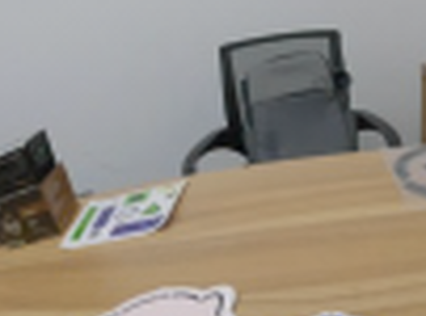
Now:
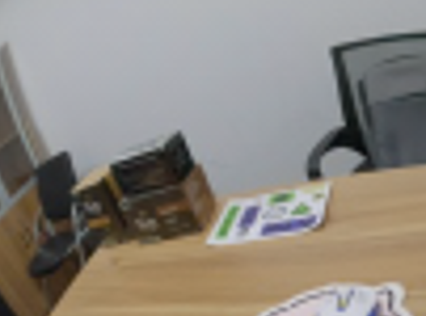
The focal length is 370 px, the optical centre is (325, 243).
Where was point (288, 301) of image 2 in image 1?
[121, 305]
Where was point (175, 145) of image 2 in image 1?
[35, 144]
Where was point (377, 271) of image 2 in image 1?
[212, 273]
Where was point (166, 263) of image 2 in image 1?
[25, 268]
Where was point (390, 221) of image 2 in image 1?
[236, 219]
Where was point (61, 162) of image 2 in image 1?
out of view
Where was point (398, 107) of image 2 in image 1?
[280, 106]
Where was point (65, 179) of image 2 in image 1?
out of view
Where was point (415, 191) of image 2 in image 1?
[270, 187]
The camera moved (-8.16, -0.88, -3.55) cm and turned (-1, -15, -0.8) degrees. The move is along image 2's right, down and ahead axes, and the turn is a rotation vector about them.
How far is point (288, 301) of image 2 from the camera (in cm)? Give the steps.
Match in image 1: (121, 305)
Lens distortion: too large to triangulate
Depth ≈ 43.6 cm
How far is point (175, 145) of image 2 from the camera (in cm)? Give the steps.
Match in image 1: (35, 144)
Lens distortion: too large to triangulate
Depth ≈ 56.9 cm
